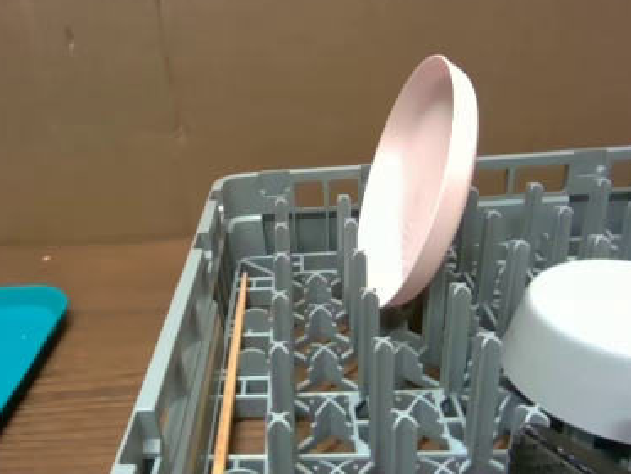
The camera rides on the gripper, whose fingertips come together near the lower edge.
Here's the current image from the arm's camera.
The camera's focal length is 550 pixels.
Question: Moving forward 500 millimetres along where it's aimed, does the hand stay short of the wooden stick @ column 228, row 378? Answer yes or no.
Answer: No

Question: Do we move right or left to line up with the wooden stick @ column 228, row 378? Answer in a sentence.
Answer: Aligning the TCP with the wooden stick @ column 228, row 378 requires a shift to the left.

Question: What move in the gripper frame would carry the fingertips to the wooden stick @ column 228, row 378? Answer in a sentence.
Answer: Measured from the fingertips in the gripper's frame, the wooden stick @ column 228, row 378 lies 13 millimetres to the left, 162 millimetres down and 230 millimetres forward.

